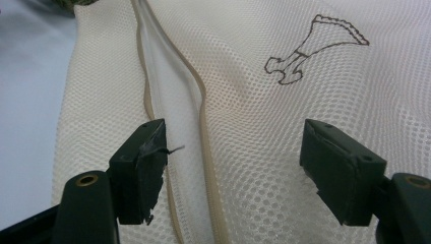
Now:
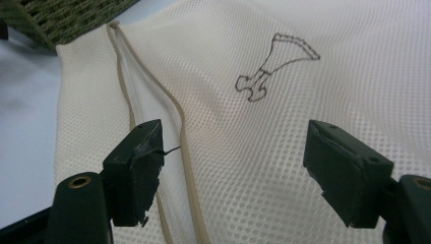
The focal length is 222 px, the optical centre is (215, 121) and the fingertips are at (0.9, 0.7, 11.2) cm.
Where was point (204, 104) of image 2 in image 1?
[228, 83]
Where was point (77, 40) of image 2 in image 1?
[97, 2]
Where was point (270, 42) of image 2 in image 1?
[310, 23]
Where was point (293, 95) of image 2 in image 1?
[336, 79]
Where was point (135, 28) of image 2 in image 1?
out of view
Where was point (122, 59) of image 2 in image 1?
[143, 27]
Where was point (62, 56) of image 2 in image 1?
[79, 17]
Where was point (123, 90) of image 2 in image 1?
[140, 59]
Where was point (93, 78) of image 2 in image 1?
[109, 43]
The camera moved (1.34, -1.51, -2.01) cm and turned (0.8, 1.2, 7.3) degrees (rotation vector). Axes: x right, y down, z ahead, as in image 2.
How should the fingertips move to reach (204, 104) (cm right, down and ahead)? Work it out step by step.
Same point in image 1: (228, 83)
Lens distortion: small
With the camera's turn undone = (228, 83) rotated by (-0.8, -1.2, -7.3) degrees = (219, 85)
Parallax in y = 85 − 104 = -19 px
Pixels from centre = 85 − 121 = -36 px
Depth = (focal length × move down − pixels from centre × move ahead) / parallax = (222 × (-1.51) − (-36) × (-2.01)) / (-19) = (-335.22 − 72.36) / (-19) = -407.58 / (-19) = 21.5 cm
Right of the camera = (x − centre x) × depth / focal length = (204 − 215) × 21.5 / 222 = -1.1 cm
Down from the camera = (y − centre y) × depth / focal length = (104 − 121) × 21.5 / 222 = -1.6 cm
Offset = (right, down, depth) − fingertips = (-1.1, -1.6, 21.5) − (0.9, 0.7, 11.2) = (-2.0, -2.3, 10.3) cm
Is that point where the fingertips would close? no
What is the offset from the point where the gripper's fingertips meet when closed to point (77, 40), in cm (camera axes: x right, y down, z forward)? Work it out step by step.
Same point in image 1: (97, 2)
Lens distortion: small
With the camera's turn undone = (97, 2) rotated by (-0.8, -1.2, -7.3) degrees = (78, 21)
Parallax in y = 21 − 40 = -19 px
Pixels from centre = 21 − 121 = -100 px
Depth = (focal length × move down − pixels from centre × move ahead) / parallax = (222 × (-1.51) − (-100) × (-2.01)) / (-19) = (-335.22 − 201) / (-19) = -536.22 / (-19) = 28.2 cm
Right of the camera ≈ -17.7 cm
Down from the camera ≈ -10.5 cm
Offset = (right, down, depth) − fingertips = (-17.7, -10.5, 28.2) − (0.9, 0.7, 11.2) = (-18.6, -11.2, 17.0) cm
Is that point where the fingertips would close? no
